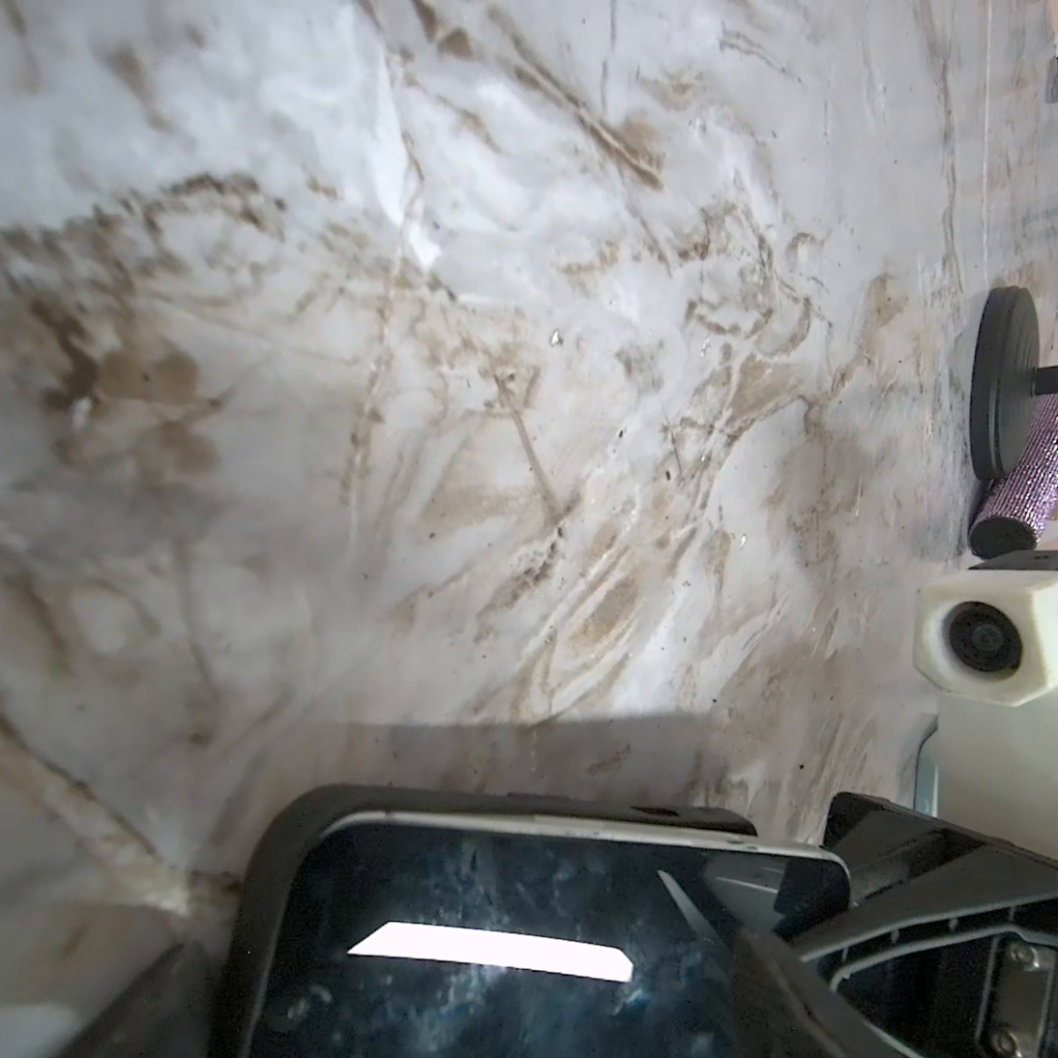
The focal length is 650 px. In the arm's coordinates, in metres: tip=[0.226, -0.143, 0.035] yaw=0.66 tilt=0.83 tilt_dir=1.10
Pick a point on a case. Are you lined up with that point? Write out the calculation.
Case: at (254, 934)
Going straight down, the gripper lands at: (401, 942)
Gap right in the image ~ -0.019 m
Gap up in the image ~ 0.006 m
Image right, in the arm's axes = (cos(yaw), sin(yaw)) = (cos(0.66), sin(0.66)) = (0.790, 0.613)
Image up, in the arm's axes = (-sin(yaw), cos(yaw)) = (-0.613, 0.790)
Move = gap right * image right + gap up * image up = -0.019 * (0.790, 0.613) + 0.006 * (-0.613, 0.790) = (-0.019, -0.007) m
Target = tip + move = (0.226, -0.143) + (-0.019, -0.007) = (0.207, -0.150) m
Length of the move = sqrt((-0.019)**2 + (-0.007)**2) = 0.02025 m
Lined up (within 0.02 m)? 0.02025 >= 0.02, so no
